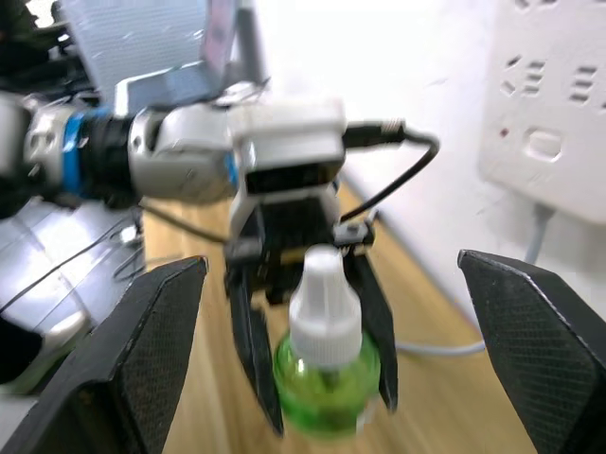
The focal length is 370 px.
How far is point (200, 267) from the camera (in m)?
0.102
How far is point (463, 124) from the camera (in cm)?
31.0
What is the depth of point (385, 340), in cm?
15.8
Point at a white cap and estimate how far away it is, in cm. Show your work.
Pixel: (326, 308)
Endpoints: (289, 308), (360, 308)
Span in pixels = 360 - 289 = 71 px
Physical span ~ 2.5 cm
Distance from the camera = focal length * physical span / span in pixels = 370 * 2.5 / 71 = 13.0 cm
